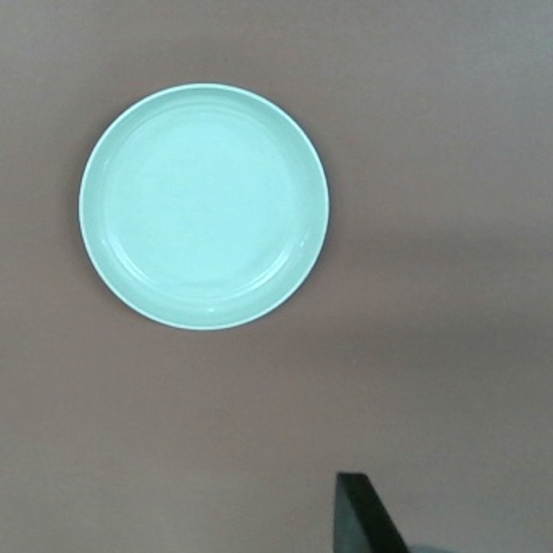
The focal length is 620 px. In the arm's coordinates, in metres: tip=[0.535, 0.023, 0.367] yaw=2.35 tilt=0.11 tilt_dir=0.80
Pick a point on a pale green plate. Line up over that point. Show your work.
Pale green plate: at (204, 206)
Spot straight below the gripper: (180, 230)
Gap right in the image: about 0.021 m
Gap up in the image: about 0.020 m
Image right, in the arm's axes = (cos(yaw), sin(yaw)) = (cos(2.35), sin(2.35)) = (-0.703, 0.711)
Image up, in the arm's axes = (-sin(yaw), cos(yaw)) = (-0.711, -0.703)
Move = gap right * image right + gap up * image up = 0.021 * (-0.703, 0.711) + 0.020 * (-0.711, -0.703) = (-0.029, 0.001) m
Goal = tip + move = (0.535, 0.023) + (-0.029, 0.001) = (0.506, 0.024) m
Length of the move = sqrt((-0.029)^2 + 0.001^2) = 0.029 m
Lined up already (within 0.02 m)? 0.029 >= 0.02, so no
